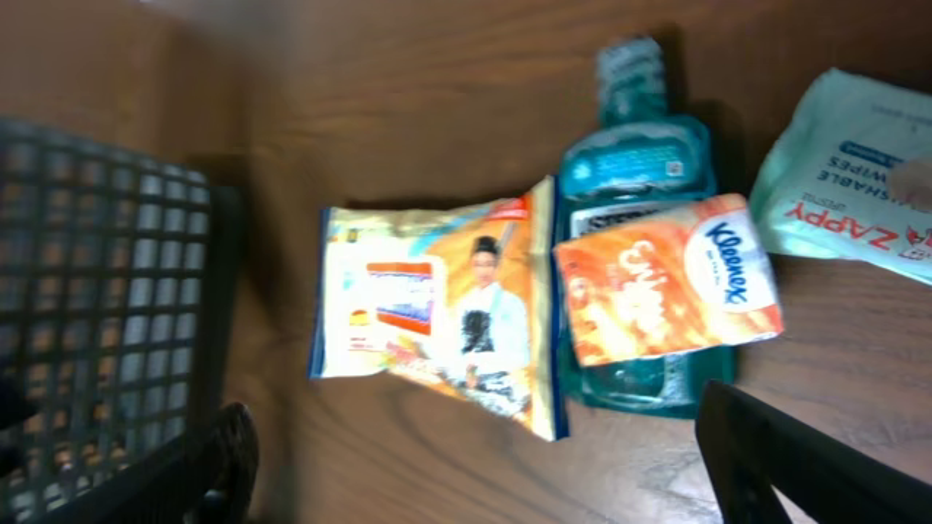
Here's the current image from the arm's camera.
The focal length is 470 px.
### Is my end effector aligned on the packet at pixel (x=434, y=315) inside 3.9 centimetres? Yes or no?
no

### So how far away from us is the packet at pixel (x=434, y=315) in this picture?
26.2 centimetres

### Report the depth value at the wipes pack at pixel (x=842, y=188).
16.5 centimetres

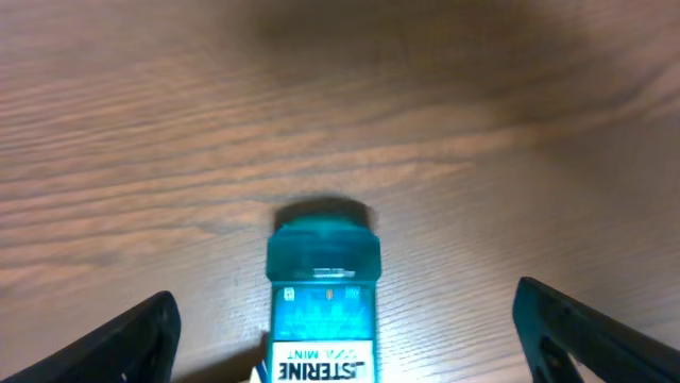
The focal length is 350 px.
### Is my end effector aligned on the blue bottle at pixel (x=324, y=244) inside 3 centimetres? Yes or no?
no

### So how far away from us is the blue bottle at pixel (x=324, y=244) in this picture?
22.5 centimetres

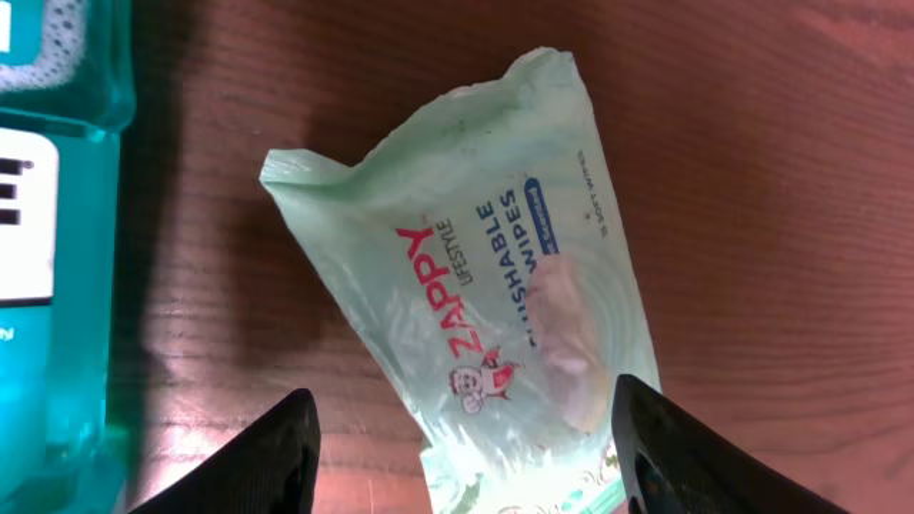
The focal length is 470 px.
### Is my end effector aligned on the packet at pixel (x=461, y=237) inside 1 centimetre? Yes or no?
no

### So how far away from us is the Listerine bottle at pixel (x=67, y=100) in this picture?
6.6 centimetres

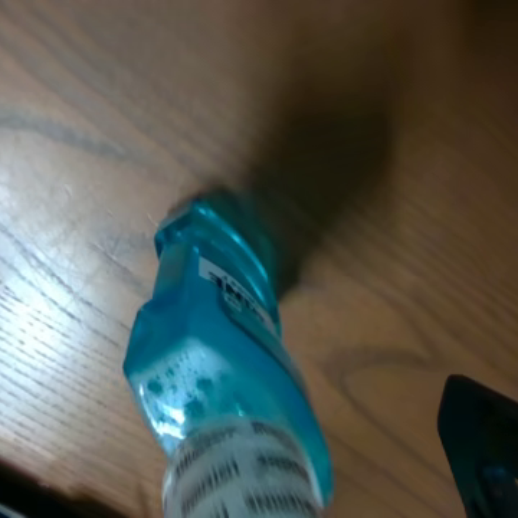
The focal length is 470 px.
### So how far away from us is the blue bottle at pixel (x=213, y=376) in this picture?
10.9 centimetres

